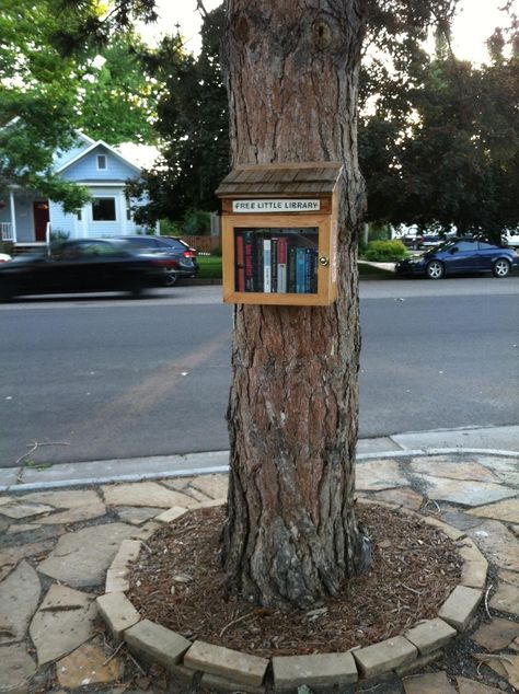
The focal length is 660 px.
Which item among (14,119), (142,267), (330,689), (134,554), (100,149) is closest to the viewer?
(330,689)

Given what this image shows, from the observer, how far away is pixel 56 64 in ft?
69.3

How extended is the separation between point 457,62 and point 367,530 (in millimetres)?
3438

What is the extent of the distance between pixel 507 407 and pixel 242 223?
4663 millimetres

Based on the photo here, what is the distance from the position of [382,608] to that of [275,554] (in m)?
0.52

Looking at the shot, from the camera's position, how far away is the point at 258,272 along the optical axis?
2.54 metres

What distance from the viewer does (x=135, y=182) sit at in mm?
24625

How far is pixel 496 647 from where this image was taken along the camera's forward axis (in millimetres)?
2734

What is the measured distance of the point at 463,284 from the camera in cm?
1972

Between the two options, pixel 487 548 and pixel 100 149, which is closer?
pixel 487 548

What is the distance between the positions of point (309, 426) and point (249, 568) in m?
0.72

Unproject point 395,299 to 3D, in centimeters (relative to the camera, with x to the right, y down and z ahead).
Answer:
(305, -107, 1487)

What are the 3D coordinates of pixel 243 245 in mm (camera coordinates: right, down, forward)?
(-61, -389, 2551)

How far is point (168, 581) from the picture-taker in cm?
312

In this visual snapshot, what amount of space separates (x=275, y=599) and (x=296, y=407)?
2.78ft

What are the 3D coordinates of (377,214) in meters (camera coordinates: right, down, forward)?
(4.23, -4.79, 23.89)

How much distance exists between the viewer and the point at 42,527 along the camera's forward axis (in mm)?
3900

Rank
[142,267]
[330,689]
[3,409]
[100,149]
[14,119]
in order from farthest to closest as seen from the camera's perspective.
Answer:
[100,149]
[14,119]
[142,267]
[3,409]
[330,689]

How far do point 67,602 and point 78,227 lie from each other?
34.3 meters

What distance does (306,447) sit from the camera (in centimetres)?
282

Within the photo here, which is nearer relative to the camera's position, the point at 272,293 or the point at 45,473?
the point at 272,293

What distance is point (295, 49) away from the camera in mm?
2566

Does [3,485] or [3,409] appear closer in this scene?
[3,485]
